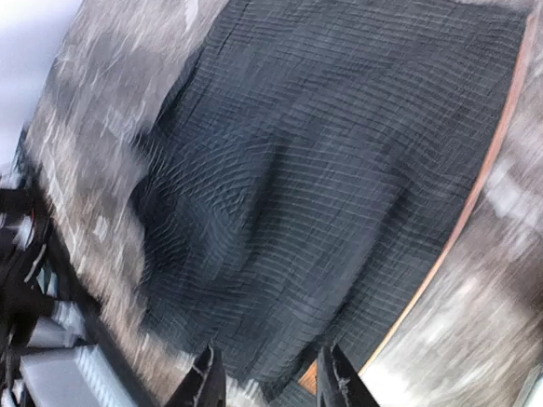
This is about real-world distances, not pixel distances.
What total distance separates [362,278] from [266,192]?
85 millimetres

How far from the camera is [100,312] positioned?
32.3cm

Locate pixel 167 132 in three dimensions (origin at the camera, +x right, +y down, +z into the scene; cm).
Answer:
(-9.3, -6.3, 27.0)

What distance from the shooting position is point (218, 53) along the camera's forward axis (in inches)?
9.68

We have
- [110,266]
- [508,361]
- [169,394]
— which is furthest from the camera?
[110,266]

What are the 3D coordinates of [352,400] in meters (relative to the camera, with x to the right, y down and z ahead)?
(0.021, 0.049, 0.068)

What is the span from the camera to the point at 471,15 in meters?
0.149

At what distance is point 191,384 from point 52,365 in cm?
54.5

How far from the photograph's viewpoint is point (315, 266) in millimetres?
197

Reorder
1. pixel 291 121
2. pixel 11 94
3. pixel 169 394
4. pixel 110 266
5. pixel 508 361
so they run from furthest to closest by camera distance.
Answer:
1. pixel 11 94
2. pixel 110 266
3. pixel 169 394
4. pixel 291 121
5. pixel 508 361

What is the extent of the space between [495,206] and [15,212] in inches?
23.28

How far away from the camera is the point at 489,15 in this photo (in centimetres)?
14.3

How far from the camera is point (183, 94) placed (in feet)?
0.864

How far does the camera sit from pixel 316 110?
0.201 m

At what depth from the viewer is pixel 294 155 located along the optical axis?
20.7 centimetres

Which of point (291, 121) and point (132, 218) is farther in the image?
point (132, 218)

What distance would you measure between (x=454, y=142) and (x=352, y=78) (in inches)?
2.98

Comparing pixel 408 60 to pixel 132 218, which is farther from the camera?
pixel 132 218

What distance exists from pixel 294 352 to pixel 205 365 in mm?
130

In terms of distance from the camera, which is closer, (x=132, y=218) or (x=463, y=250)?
(x=463, y=250)

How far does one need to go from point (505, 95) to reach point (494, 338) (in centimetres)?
13.8

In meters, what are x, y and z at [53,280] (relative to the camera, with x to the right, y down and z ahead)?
(-0.328, 0.115, 0.393)

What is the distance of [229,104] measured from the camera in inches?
9.33
